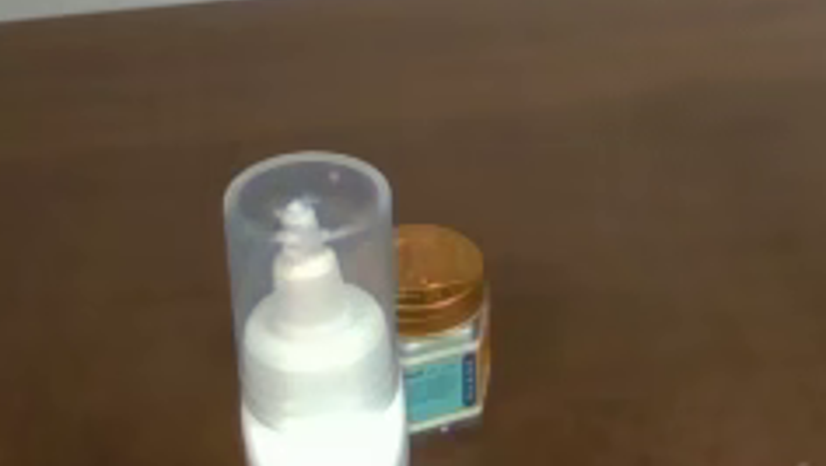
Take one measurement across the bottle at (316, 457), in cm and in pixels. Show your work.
Actual size ≈ 2.8 cm
Opposite edges: (251, 462), (408, 450)
Size in the image = sqrt((408 - 251)^2 + (462 - 450)^2) = 157 px
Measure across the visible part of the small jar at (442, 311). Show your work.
Actual size ≈ 5.8 cm
Opposite edges: (442, 229), (442, 425)
Size in the image = 425 - 229 = 196 px
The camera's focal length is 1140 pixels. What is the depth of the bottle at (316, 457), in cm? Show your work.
Depth = focal length * actual size / size in the image = 1140 * 2.8 / 157 = 20.3 cm
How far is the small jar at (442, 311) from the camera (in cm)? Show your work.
Depth = focal length * actual size / size in the image = 1140 * 5.8 / 196 = 33.7 cm
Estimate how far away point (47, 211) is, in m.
0.461
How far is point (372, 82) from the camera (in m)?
0.534
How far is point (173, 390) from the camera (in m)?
0.363
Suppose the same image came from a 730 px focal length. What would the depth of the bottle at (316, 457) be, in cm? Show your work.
Depth = focal length * actual size / size in the image = 730 * 2.8 / 157 = 13.0 cm
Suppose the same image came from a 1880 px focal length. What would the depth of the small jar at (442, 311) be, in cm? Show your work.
Depth = focal length * actual size / size in the image = 1880 * 5.8 / 196 = 55.6 cm
